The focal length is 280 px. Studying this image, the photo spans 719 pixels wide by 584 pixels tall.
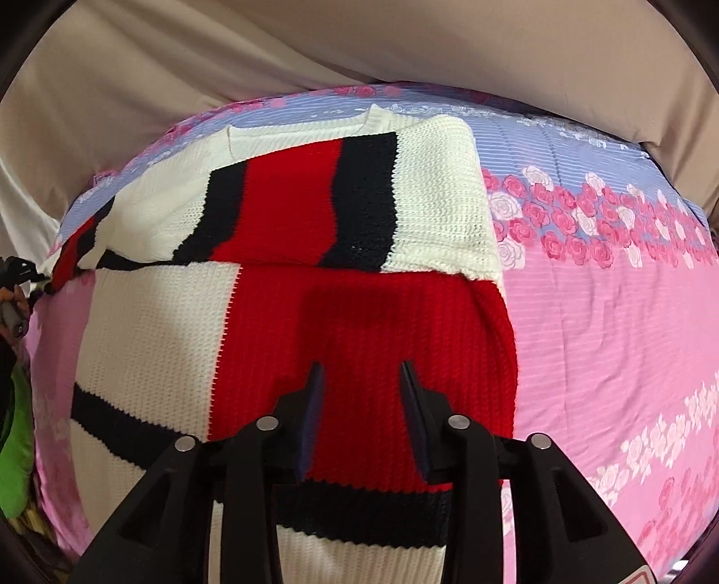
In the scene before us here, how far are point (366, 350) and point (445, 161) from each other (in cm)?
17.4

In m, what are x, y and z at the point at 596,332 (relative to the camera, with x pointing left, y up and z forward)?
(-0.204, -0.026, 0.174)

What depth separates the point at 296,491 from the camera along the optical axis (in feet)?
0.482

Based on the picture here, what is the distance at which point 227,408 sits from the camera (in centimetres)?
17.1

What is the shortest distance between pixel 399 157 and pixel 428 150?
28mm

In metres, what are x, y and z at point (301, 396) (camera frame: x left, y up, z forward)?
(0.022, -0.034, 0.095)

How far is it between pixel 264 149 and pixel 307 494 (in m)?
0.343

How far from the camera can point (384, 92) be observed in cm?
35.5

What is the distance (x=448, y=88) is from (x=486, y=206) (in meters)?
0.301

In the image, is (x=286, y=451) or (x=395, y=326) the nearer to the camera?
(x=286, y=451)

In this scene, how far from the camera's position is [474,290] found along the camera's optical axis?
0.611 feet

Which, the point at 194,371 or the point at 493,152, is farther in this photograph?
the point at 493,152

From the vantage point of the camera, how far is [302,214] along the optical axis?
0.711 feet

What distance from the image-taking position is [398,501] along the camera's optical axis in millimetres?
140

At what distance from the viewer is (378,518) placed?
0.136 meters

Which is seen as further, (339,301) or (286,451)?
(339,301)

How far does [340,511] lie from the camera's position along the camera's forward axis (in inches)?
5.51

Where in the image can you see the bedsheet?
(607, 315)
